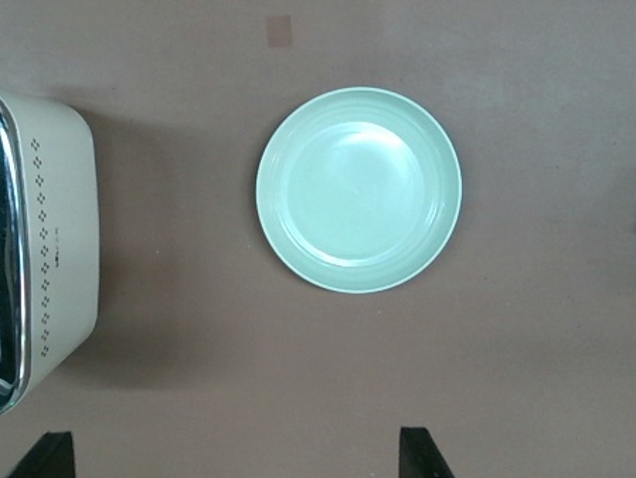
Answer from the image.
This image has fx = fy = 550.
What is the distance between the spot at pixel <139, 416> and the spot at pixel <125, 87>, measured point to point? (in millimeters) 342 mm
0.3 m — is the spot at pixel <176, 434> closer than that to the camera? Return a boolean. false
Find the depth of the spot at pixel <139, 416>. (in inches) 22.6 in
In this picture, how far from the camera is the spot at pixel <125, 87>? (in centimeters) 52.7 cm
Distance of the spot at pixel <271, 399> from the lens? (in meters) 0.582 m
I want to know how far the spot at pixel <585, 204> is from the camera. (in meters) 0.580 m
